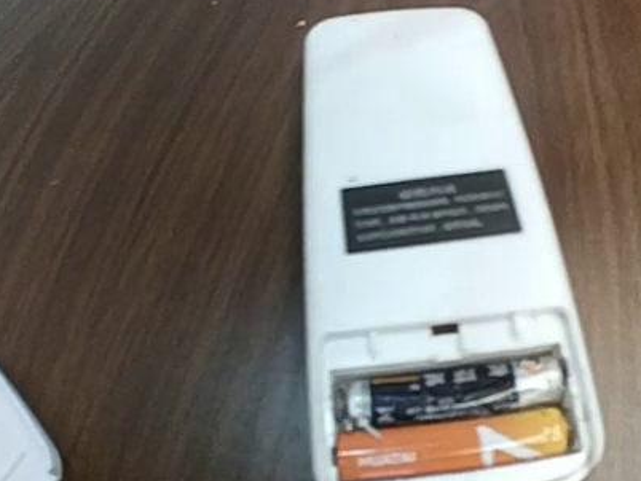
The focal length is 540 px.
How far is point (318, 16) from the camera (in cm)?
17.7
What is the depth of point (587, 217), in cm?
13.1
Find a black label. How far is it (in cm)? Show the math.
Position in the image: (440, 209)
Edge pixels: (345, 221), (513, 200)
Apparent size = √((513 - 345)² + (221 - 200)²) = 169 px
Real size ≈ 3.6 cm
Depth = focal length · real size / apparent size = 540 · 3.6 / 169 = 11.5 cm
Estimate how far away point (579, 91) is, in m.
0.15
